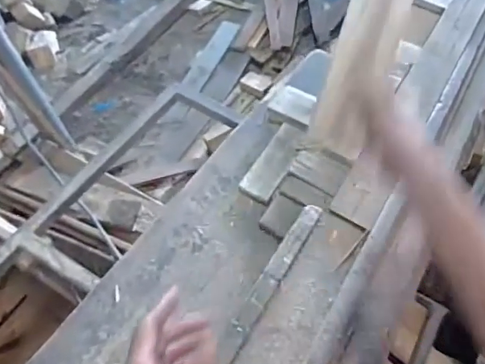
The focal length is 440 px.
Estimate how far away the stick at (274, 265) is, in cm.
78.0
